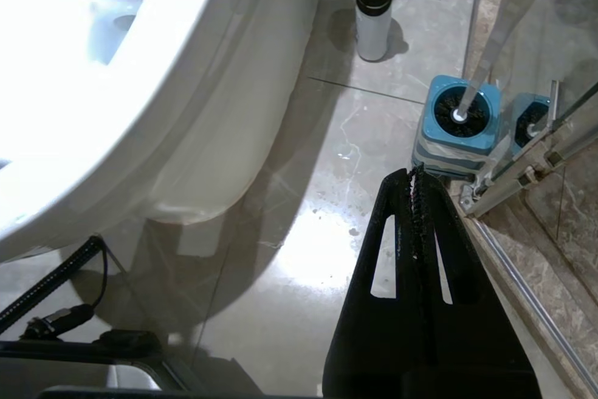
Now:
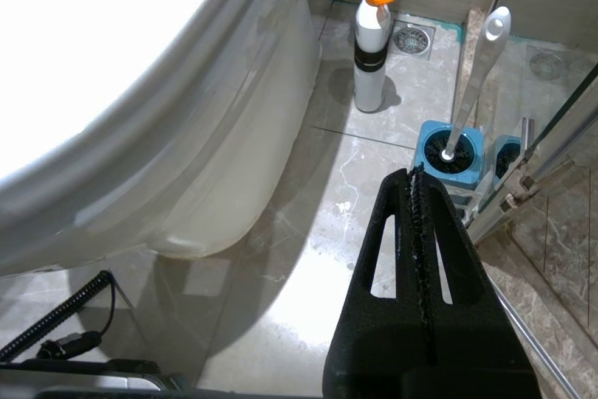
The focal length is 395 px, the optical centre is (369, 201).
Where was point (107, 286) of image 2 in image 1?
[98, 253]
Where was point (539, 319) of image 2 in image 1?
[550, 289]
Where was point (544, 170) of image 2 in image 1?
[575, 147]
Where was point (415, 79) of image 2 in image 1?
[425, 22]
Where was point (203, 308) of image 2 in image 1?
[199, 274]
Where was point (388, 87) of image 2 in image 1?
[394, 32]
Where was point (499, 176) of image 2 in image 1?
[519, 144]
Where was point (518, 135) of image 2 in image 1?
[545, 97]
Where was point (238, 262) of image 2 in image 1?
[234, 227]
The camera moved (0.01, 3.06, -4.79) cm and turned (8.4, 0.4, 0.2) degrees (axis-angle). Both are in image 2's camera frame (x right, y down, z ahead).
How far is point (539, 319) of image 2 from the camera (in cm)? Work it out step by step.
Same point in image 1: (550, 289)
Lens distortion: small
With the camera's turn undone = (550, 289) rotated by (-8.4, -0.4, -0.2) degrees = (555, 351)
Disparity in y = 351 - 319 = 32 px
Pixels from centre = 351 - 201 = 150 px
Depth = (focal length * move down - pixels from centre * move ahead) / disparity = (395 * 3.06 - 150 * (-4.79)) / 32 = (1208.7 - (-718.5)) / 32 = 1927.2 / 32 = 60.2 cm
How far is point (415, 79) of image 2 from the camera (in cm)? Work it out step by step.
Same point in image 1: (425, 22)
Lens distortion: small
With the camera's turn undone = (425, 22) rotated by (-8.4, -0.4, -0.2) degrees = (419, 88)
Disparity in y = 88 - 79 = 9 px, too small to triangulate
Estimated depth ~ 83.3 cm
